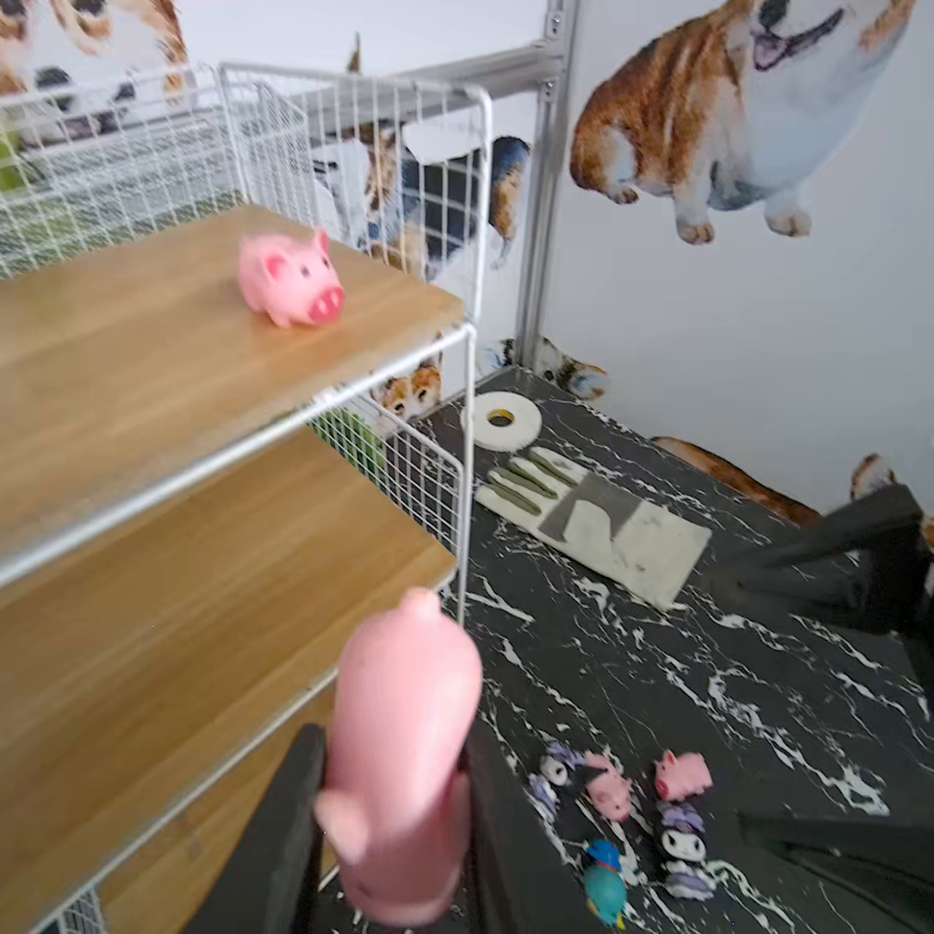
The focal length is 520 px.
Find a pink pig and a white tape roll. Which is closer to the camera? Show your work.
Pink pig: at (395, 795), depth ≈ 7.6 cm
White tape roll: at (503, 406), depth ≈ 82.1 cm
Depths: 7.6 < 82.1
Closer: pink pig
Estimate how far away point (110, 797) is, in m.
0.245
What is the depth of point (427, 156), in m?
0.648
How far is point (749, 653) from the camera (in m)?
0.531
